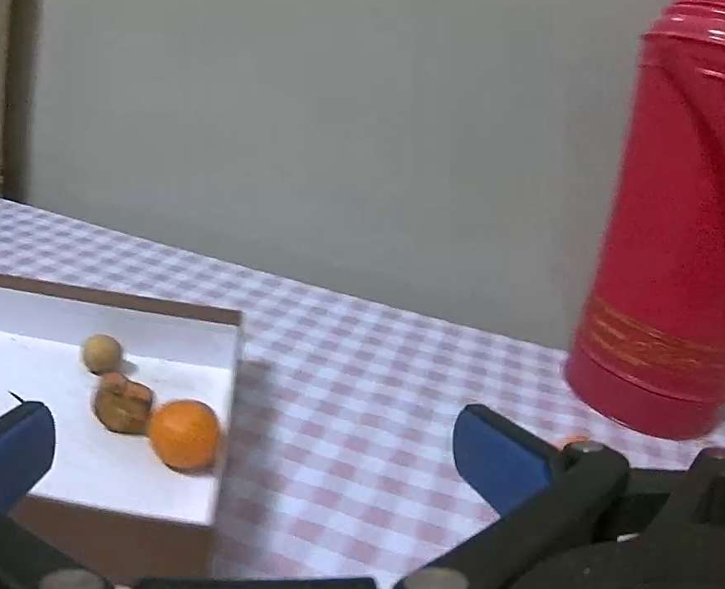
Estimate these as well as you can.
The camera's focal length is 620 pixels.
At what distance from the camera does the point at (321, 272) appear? 65.2 centimeters.
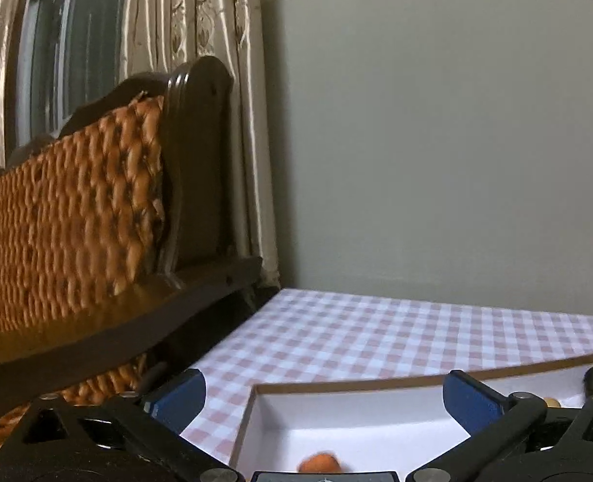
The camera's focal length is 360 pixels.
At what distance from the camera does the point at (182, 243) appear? 50.5 centimeters.
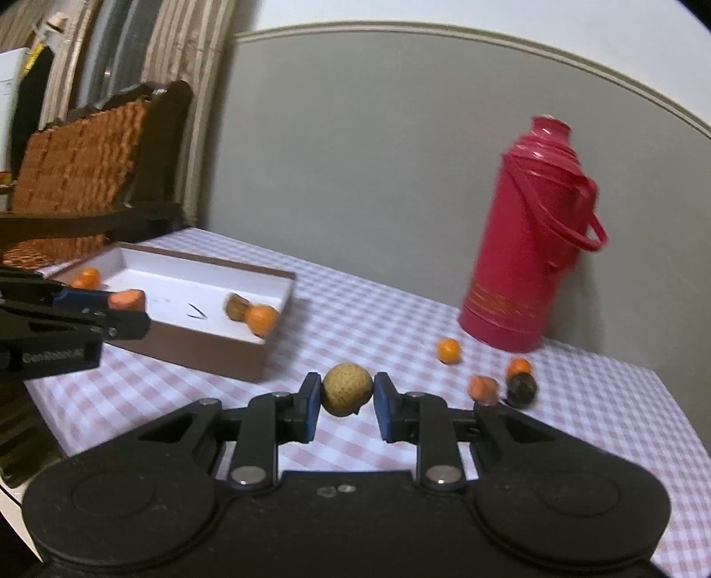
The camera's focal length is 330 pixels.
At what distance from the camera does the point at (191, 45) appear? 63.3 centimeters.
